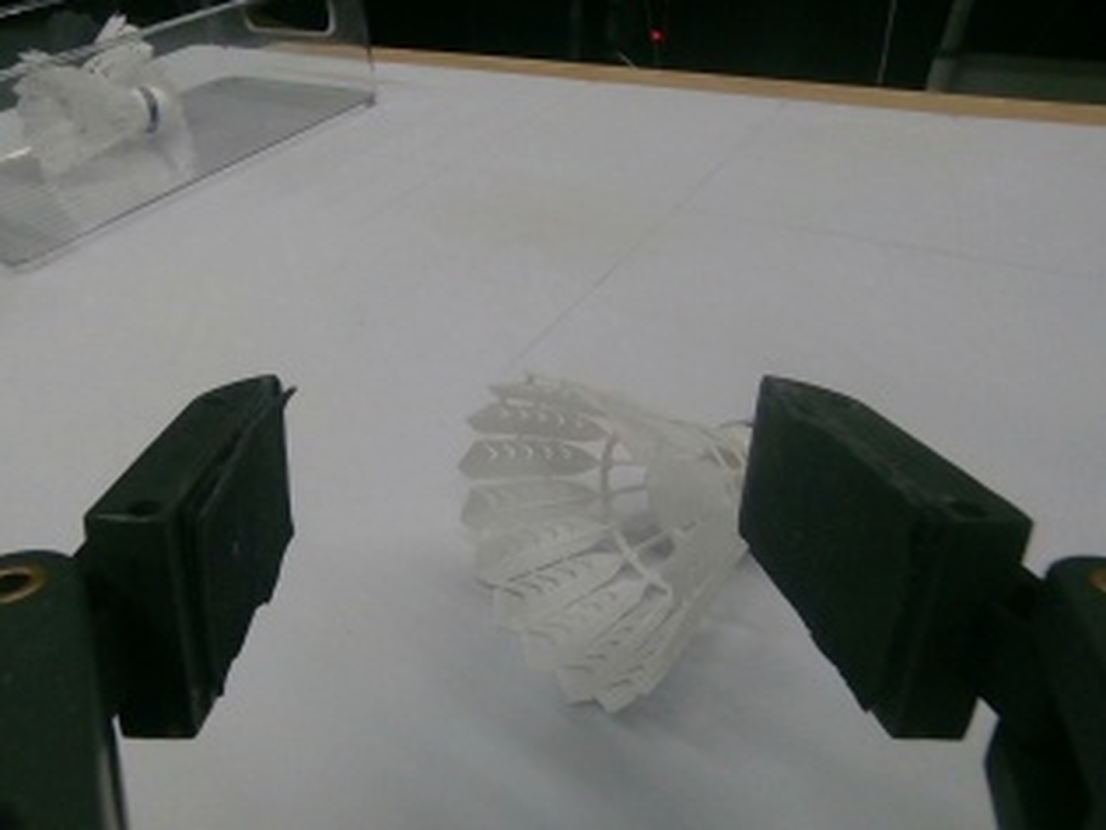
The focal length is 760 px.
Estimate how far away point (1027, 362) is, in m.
0.221
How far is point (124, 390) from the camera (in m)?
0.254
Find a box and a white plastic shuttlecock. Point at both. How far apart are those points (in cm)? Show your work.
Box: pixel (22, 117), depth ≈ 30.8 cm
White plastic shuttlecock: pixel (99, 103), depth ≈ 33.1 cm
Difference across the image ≈ 2.6 cm
Depth difference = 33.1 − 30.8 = 2.3 cm
Straight-line distance = √(difference across the image² + depth difference²) = √(2.6² + 2.3²) = 3.5 cm
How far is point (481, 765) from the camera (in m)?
0.143
